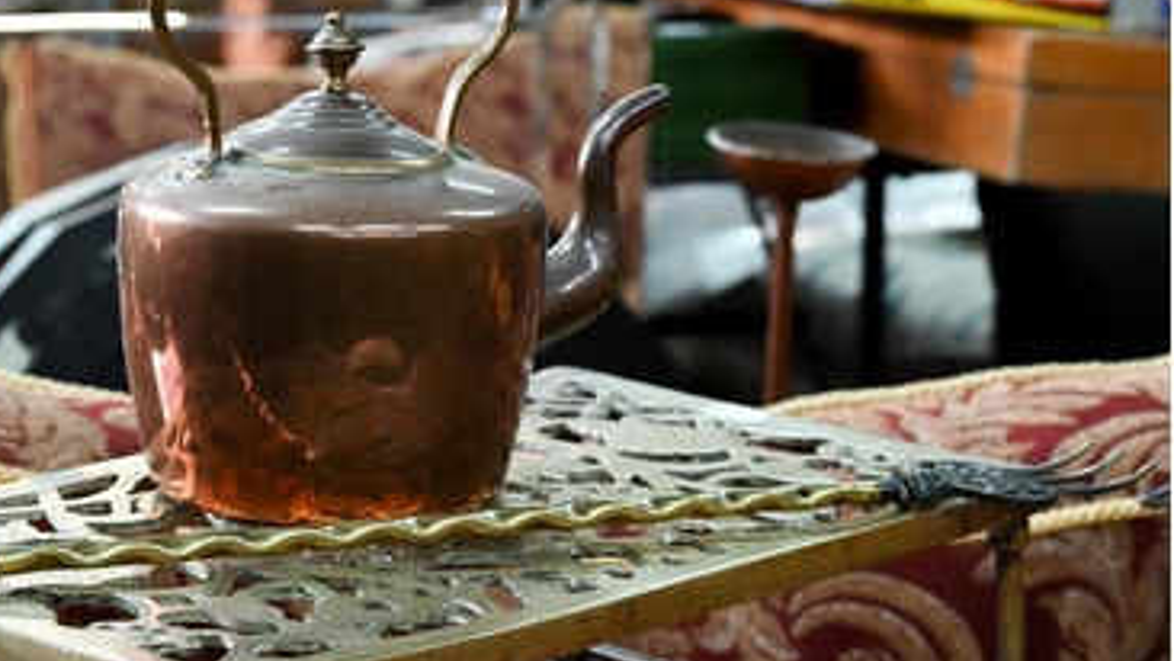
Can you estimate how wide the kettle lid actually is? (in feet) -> About 0.3 feet.
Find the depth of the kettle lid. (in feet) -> About 6.5 feet.
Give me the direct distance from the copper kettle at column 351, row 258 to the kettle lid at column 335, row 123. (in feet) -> About 0.3 feet.
